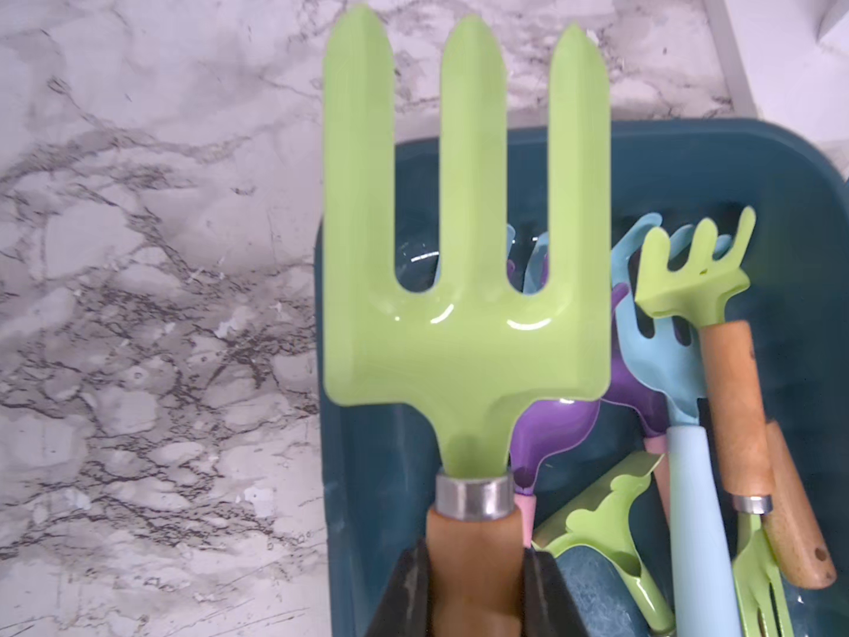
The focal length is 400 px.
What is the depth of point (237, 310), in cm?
22.2
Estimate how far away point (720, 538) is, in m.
0.180
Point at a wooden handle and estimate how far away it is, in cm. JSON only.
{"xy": [791, 528], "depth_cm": 19.8}
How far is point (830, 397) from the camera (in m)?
0.200
